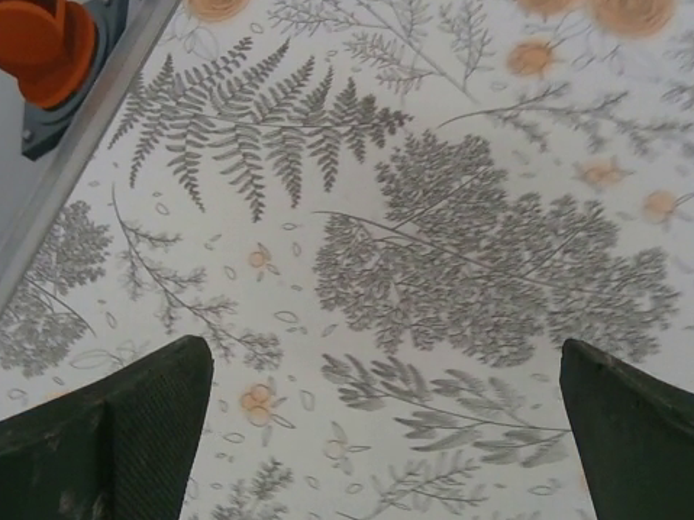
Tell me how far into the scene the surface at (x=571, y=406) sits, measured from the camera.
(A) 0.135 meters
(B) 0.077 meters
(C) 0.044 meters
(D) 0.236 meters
(A) 0.135 meters
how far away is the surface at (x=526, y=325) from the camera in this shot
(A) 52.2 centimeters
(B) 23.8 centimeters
(B) 23.8 centimeters
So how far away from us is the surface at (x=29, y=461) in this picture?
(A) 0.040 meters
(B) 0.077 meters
(B) 0.077 meters
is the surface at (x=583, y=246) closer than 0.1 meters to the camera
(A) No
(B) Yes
(A) No
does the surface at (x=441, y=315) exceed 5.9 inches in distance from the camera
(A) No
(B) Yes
(B) Yes
